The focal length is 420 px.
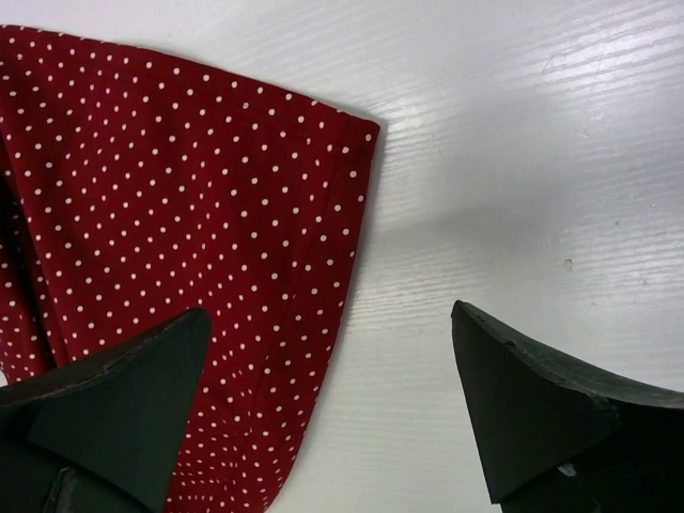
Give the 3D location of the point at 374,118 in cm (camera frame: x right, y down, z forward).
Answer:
(1.4, -6.5, 19.4)

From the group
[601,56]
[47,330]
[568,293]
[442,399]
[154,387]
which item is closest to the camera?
[154,387]

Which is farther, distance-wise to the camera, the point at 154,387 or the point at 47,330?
the point at 47,330

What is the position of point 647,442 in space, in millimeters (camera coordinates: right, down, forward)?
(39, 24, 54)

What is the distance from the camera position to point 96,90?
9.20 inches

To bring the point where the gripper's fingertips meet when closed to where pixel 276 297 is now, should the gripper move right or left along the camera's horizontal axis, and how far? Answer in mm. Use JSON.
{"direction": "left", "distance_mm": 31}

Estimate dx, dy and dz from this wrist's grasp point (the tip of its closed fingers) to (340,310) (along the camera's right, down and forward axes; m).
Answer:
(0.003, 0.008, 0.077)

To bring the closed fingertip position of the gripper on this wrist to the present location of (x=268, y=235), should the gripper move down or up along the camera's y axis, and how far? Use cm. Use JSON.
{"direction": "up", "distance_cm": 3.2}

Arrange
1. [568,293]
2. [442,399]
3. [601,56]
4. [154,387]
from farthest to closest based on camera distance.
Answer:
[442,399]
[568,293]
[601,56]
[154,387]

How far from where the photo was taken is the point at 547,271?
18.8 centimetres

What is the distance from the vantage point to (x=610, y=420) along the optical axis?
6.1 cm

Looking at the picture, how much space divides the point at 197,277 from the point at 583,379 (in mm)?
206

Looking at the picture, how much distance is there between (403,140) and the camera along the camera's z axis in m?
0.193

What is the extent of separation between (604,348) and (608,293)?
27 millimetres

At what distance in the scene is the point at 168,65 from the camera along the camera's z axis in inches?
8.42

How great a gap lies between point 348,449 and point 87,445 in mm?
209

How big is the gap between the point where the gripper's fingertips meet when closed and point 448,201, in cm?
8.3

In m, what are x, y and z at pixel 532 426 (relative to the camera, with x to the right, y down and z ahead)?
(0.039, 0.034, 0.086)

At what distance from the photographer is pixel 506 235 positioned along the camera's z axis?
190 mm

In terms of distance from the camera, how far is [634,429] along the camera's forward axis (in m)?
0.056

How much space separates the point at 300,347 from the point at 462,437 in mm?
102

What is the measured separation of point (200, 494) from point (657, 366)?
0.295 metres

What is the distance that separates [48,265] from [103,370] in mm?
212

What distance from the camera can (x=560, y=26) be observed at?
159 mm

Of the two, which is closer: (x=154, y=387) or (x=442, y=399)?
(x=154, y=387)

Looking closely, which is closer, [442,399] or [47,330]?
[442,399]

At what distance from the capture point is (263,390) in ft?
0.802
